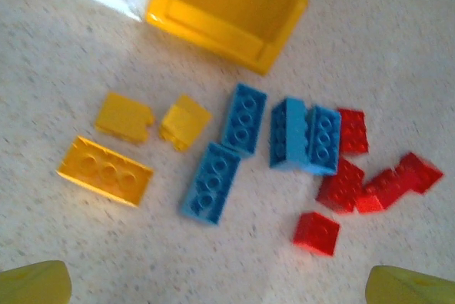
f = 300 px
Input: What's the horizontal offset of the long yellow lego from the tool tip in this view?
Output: Left 0.085 m
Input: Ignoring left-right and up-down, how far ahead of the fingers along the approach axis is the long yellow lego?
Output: 0.131 m
